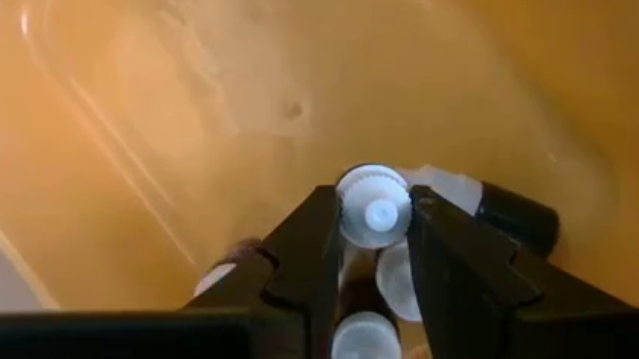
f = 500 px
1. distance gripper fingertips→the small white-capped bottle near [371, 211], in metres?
0.007 m
